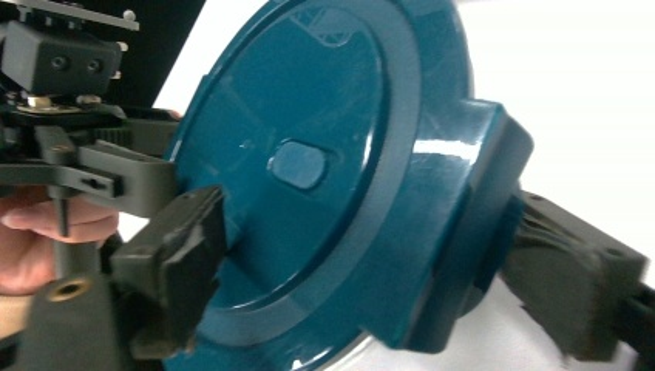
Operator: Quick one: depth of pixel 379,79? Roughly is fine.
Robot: 8 centimetres
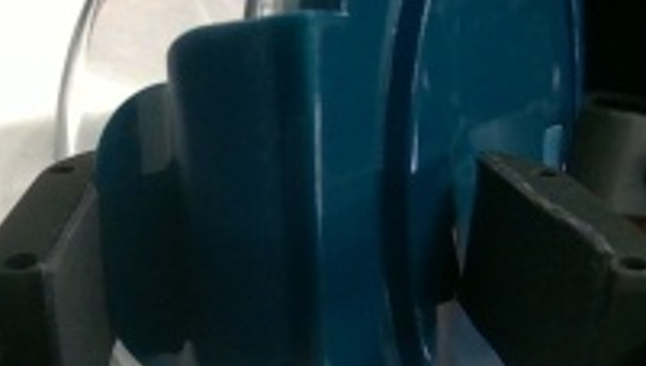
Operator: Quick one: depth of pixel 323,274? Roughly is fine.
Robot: 9 centimetres
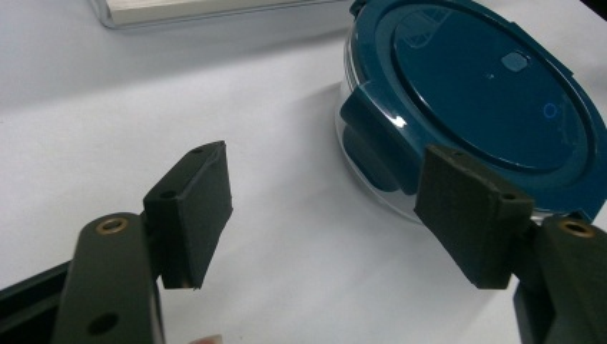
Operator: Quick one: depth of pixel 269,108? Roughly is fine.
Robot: 20 centimetres
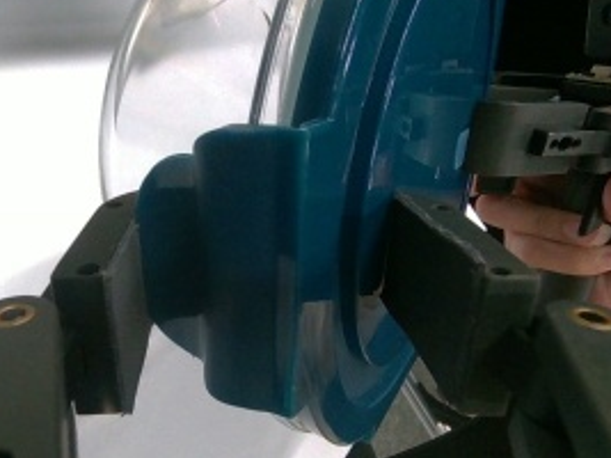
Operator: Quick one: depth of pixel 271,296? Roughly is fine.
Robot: 9 centimetres
